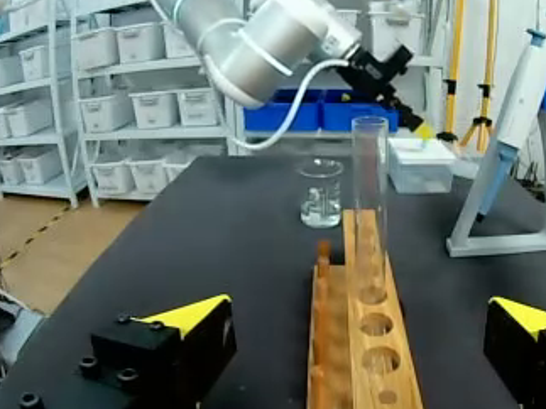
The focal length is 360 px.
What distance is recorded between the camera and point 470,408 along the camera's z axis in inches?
8.39

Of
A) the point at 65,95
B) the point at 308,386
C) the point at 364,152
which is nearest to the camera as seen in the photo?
the point at 364,152

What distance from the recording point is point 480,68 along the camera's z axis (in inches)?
79.22

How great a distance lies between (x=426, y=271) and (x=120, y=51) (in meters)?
2.203

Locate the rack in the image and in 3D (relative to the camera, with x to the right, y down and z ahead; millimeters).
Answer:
[359,349], at (47, 86, 194)

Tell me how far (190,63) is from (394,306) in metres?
1.983

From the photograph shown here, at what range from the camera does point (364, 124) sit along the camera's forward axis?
0.187 meters

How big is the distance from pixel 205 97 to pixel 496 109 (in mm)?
2000

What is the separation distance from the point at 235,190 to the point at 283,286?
0.296 meters

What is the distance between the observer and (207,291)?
39.3 centimetres

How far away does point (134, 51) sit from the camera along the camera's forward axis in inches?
76.67

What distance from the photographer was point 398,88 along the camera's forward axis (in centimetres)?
221.4

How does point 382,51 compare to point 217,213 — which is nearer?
point 217,213

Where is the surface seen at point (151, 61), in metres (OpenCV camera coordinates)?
(-0.775, -0.823, 1.953)

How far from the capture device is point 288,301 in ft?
1.208

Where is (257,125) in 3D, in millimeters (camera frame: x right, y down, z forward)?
(-92, -429, 1944)

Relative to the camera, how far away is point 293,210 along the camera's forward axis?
55.9 cm

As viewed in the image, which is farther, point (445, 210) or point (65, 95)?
point (65, 95)
